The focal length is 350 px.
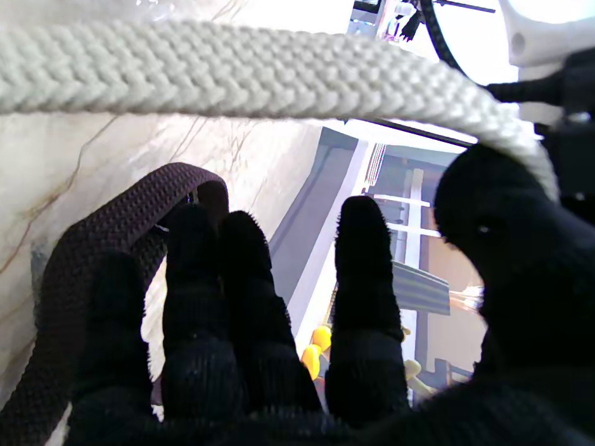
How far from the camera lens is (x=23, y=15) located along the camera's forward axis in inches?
4.41

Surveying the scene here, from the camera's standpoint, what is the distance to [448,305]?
0.610m

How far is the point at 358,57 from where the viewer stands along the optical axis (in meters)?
0.065

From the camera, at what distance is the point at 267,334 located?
3.70 inches

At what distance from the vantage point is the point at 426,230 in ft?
2.569

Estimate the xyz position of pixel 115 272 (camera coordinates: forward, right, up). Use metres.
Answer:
(0.094, -0.052, -0.014)

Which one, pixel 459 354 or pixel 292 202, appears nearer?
pixel 459 354

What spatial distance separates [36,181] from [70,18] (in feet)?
0.224

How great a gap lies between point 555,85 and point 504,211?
0.061 meters

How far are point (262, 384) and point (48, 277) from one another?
134 mm

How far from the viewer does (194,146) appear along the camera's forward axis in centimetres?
26.9

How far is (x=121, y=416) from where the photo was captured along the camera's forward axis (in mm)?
71

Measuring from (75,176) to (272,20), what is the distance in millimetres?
258

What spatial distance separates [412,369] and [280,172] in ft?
1.210

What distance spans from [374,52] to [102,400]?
0.094 metres

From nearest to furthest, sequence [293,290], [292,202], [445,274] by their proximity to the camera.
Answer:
[293,290] < [445,274] < [292,202]

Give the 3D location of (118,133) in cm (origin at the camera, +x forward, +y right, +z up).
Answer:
(17.9, -9.7, 4.8)

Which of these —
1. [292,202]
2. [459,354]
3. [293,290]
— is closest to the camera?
[459,354]

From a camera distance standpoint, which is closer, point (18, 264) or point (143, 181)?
point (18, 264)

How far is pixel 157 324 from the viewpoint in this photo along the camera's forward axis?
0.308m

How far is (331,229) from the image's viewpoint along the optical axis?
766 millimetres

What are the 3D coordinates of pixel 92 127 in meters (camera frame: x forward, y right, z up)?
(0.160, -0.100, 0.046)
